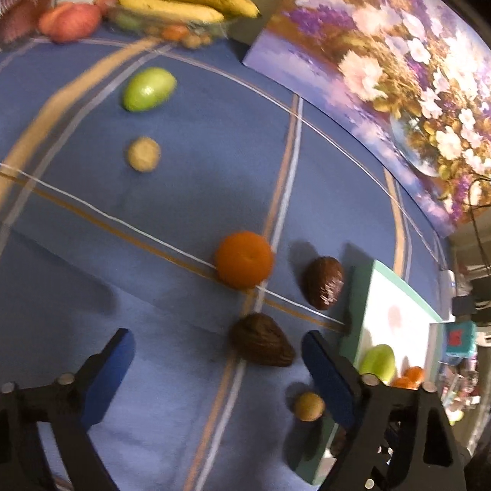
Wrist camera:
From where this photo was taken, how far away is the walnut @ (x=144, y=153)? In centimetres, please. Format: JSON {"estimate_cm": 14.2}
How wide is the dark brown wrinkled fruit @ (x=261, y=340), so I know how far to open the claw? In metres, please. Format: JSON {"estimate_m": 0.031}
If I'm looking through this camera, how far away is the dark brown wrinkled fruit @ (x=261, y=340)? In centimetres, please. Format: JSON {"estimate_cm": 13.6}
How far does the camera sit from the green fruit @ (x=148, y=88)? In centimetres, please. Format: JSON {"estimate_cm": 14.3}
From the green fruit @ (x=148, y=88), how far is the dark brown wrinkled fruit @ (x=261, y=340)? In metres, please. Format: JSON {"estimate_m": 0.209}
